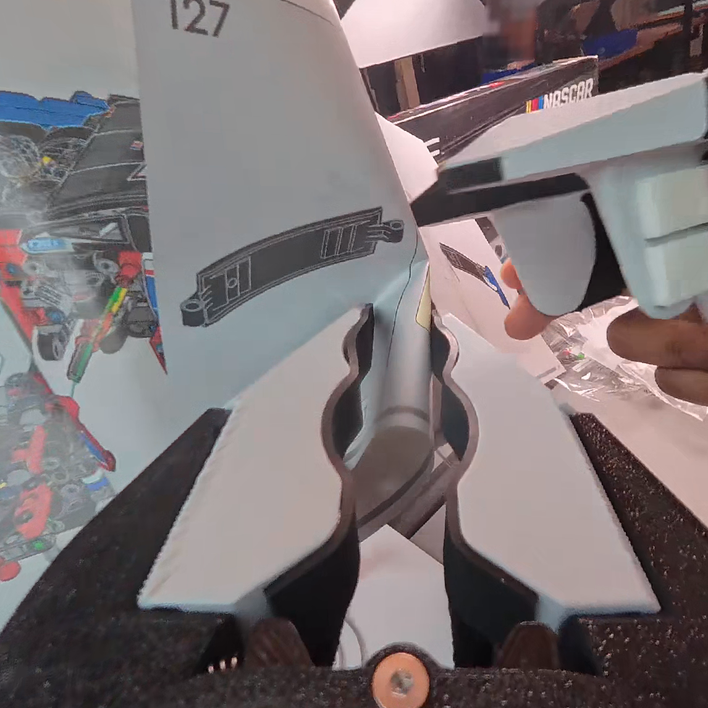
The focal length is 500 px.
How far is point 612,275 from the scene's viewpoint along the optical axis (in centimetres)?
16.2

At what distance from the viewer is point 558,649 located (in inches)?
2.37

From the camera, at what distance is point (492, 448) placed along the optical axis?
0.09 m

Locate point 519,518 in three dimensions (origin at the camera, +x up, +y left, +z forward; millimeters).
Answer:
(-25, -25, 72)

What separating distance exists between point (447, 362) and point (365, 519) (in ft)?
0.20

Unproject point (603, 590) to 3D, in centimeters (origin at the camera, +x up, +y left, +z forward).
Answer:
(-3.1, -3.3, 6.1)

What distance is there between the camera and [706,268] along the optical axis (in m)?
0.13

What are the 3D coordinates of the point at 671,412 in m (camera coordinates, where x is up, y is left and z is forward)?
(-0.050, -0.271, 0.392)

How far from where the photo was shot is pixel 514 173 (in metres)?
0.12

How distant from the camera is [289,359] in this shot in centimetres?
11.4

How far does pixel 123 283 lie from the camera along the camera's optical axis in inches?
6.76

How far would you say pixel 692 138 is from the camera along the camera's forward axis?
11.2cm

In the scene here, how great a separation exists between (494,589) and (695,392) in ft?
0.47

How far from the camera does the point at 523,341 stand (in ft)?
1.15

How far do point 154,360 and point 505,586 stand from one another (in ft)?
0.45
